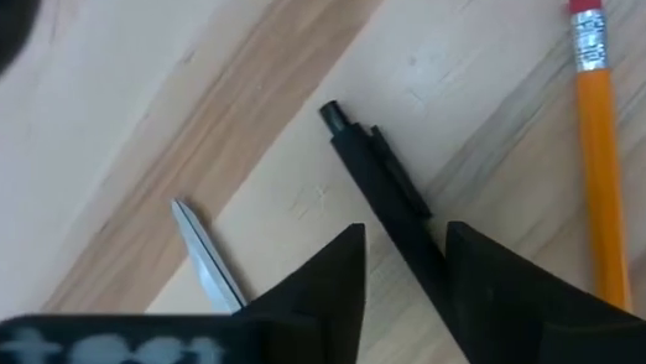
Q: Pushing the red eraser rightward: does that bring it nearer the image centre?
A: no
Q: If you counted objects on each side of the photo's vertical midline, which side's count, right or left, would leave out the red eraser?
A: left
